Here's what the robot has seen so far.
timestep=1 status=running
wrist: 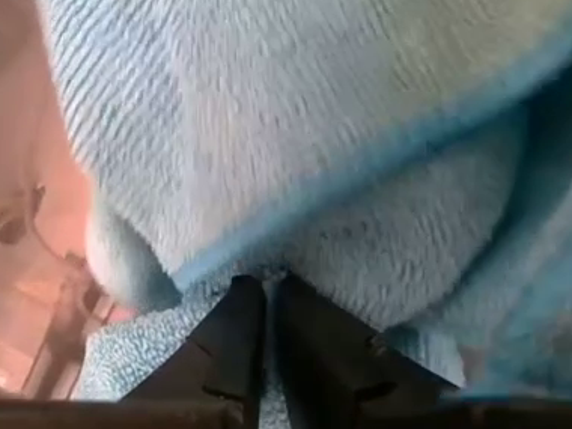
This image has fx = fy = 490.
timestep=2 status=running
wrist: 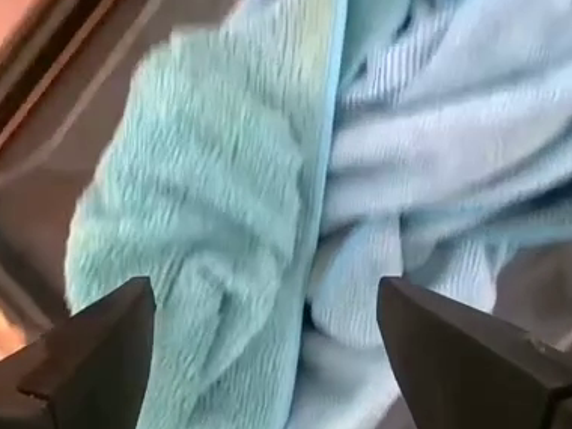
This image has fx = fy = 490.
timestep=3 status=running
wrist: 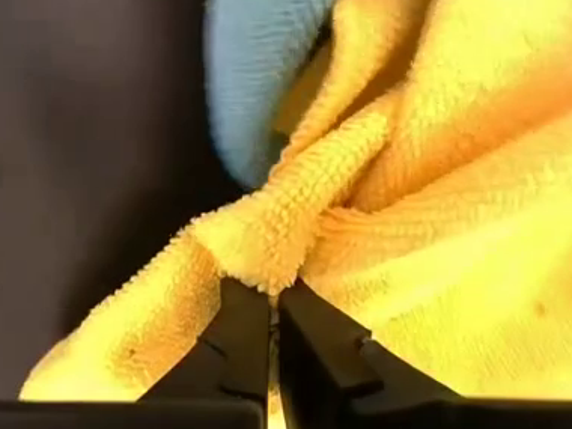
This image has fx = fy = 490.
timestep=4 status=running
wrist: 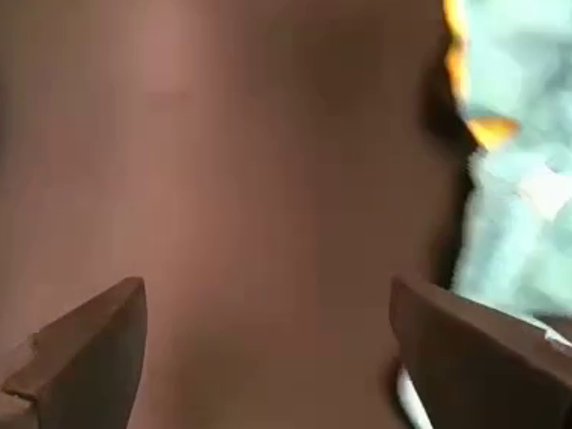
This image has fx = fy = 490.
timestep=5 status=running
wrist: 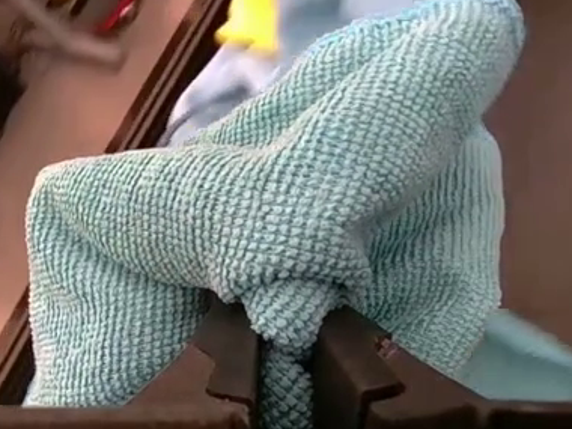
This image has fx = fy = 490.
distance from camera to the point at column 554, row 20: 32.1 cm
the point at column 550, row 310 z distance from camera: 25.6 cm
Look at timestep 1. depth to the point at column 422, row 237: 9.8 cm
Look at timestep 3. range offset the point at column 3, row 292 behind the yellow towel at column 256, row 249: 4.7 cm
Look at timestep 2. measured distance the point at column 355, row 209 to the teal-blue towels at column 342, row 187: 0.9 cm
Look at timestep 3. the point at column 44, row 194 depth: 13.3 cm
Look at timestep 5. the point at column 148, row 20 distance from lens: 198.6 cm
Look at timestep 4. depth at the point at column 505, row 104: 32.1 cm
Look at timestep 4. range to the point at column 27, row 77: 30.6 cm
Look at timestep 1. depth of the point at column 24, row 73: 13.1 cm
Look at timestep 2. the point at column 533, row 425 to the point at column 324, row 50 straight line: 12.3 cm
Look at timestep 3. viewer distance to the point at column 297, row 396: 7.9 cm
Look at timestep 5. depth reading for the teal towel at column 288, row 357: 8.1 cm
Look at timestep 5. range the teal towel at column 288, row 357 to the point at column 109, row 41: 222.4 cm
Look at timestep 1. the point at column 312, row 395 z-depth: 7.9 cm
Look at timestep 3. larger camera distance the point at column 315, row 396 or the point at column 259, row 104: the point at column 259, row 104
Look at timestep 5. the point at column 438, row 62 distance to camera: 9.4 cm
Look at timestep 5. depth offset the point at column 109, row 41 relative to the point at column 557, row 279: 176.3 cm
